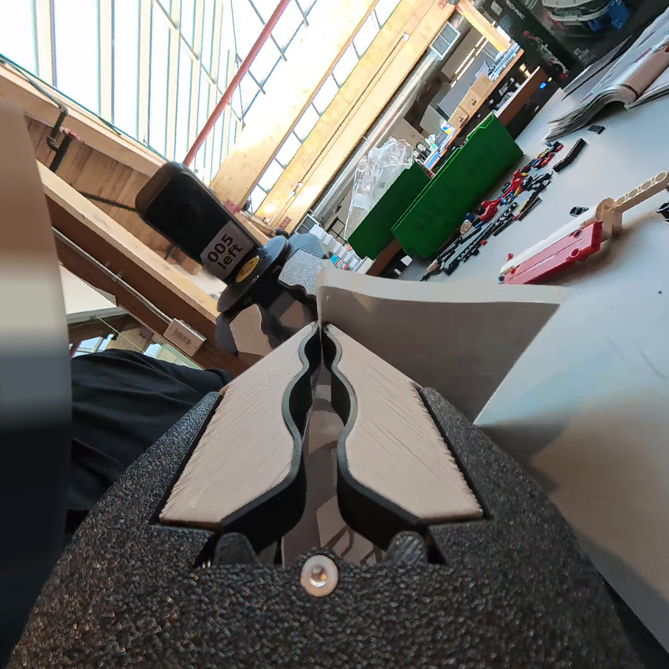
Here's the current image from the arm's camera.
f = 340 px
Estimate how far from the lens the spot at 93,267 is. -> Around 42.4 in.
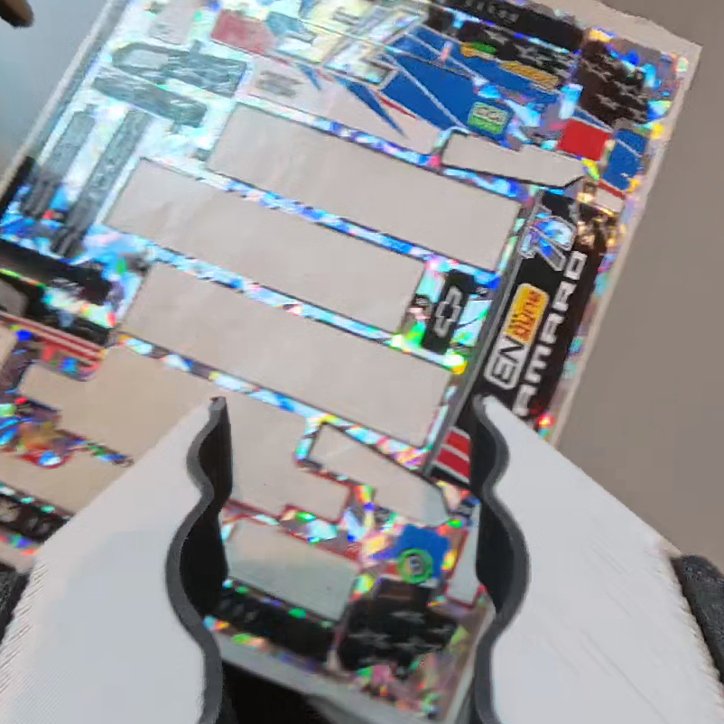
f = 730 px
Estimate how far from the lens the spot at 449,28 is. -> Around 8.8 in.
